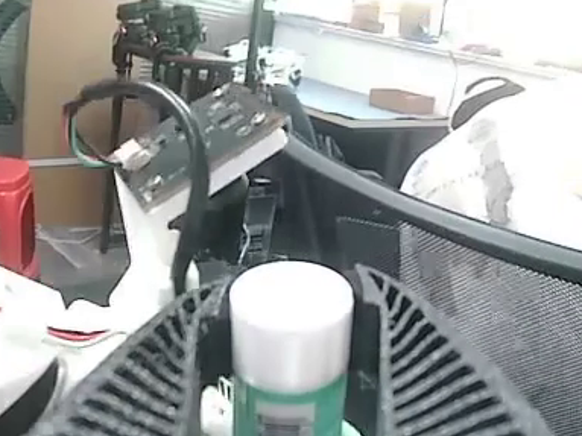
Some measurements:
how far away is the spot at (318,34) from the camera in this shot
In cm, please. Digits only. 311.8
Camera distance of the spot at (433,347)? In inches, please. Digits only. 3.9
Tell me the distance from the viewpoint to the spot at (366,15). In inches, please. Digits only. 115.5
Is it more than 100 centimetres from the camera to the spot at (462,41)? yep
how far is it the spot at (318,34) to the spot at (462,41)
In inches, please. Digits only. 30.1
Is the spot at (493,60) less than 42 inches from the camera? nope
